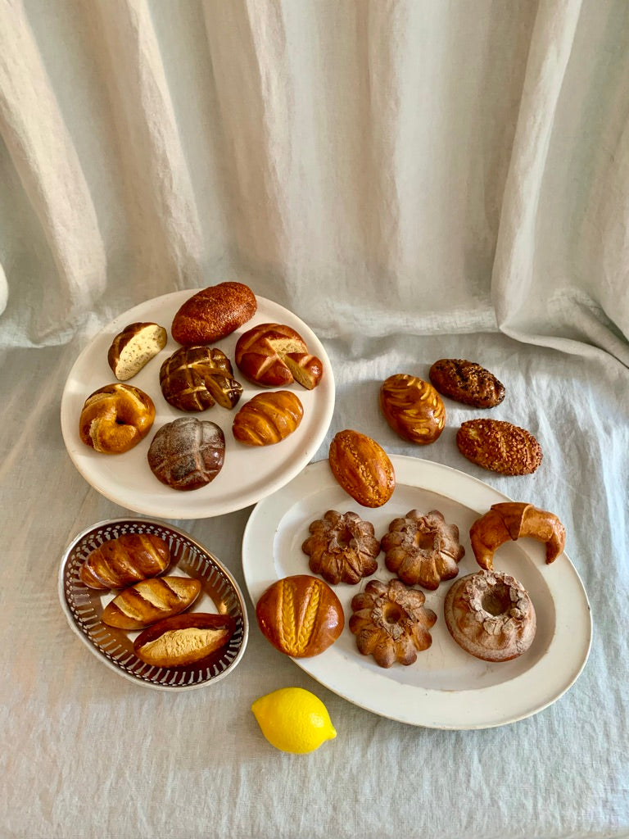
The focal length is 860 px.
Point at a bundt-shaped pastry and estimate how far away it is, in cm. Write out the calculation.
Position in the image: (490, 616)
Edge pixels: (453, 583), (527, 649)
Size in the image = √((527 - 453)² + (649 - 583)²) = 99 px
Physical size ≈ 10.2 cm
Distance from the camera = focal length · physical size / size in the image = 860 · 10.2 / 99 = 88.6 cm
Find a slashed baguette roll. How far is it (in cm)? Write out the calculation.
Position in the image: (151, 601)
Edge pixels: (101, 619), (201, 584)
Size in the image = √((201 - 101)² + (619 - 584)²) = 106 px
Physical size ≈ 10.8 cm
Distance from the camera = focal length · physical size / size in the image = 860 · 10.8 / 106 = 87.6 cm
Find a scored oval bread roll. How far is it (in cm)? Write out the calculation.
Position in the image: (183, 639)
Edge pixels: (134, 651), (235, 626)
Size in the image = √((235 - 134)² + (651 - 626)²) = 104 px
Physical size ≈ 10.4 cm
Distance from the camera = focal length · physical size / size in the image = 860 · 10.4 / 104 = 86.0 cm
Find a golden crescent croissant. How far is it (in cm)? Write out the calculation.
Position in the image: (515, 528)
Edge pixels: (469, 534), (563, 525)
Size in the image = √((563 - 469)² + (534 - 525)²) = 94 px
Physical size ≈ 10.2 cm
Distance from the camera = focal length · physical size / size in the image = 860 · 10.2 / 94 = 93.3 cm
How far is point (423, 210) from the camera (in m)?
1.11
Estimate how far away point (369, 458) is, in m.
0.96
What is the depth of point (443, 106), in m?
1.02
